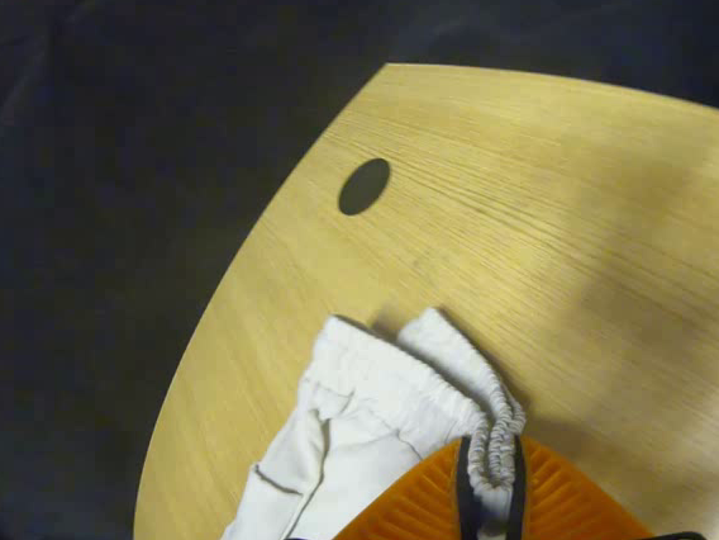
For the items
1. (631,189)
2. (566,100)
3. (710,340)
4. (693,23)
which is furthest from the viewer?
(693,23)

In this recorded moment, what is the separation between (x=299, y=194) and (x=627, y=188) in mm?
315

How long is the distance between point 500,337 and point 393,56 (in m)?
0.402

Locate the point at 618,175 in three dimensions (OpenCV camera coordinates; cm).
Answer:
(13.3, -5.8, 17.6)

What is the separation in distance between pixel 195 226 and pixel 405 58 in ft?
1.055

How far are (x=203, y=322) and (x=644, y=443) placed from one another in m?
0.454

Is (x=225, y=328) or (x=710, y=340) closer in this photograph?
(x=710, y=340)

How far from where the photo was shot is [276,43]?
353mm

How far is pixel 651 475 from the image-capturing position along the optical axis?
4.32 inches

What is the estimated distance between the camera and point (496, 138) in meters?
0.253

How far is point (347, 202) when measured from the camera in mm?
339

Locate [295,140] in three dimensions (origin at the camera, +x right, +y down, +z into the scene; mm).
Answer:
(-78, -160, 430)

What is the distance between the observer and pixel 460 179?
259mm

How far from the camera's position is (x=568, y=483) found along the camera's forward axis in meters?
0.091

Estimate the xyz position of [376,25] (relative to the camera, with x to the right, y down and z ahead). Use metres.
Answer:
(-0.004, -0.310, 0.386)

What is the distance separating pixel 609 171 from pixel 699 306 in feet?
0.324

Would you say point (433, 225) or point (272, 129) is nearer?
point (433, 225)

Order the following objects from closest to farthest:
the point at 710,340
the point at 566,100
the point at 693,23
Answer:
the point at 710,340 → the point at 566,100 → the point at 693,23

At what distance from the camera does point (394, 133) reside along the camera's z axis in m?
0.342

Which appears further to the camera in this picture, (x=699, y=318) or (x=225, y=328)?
(x=225, y=328)

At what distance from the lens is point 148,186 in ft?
1.198

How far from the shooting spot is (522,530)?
74 millimetres

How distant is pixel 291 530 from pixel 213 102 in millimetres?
412
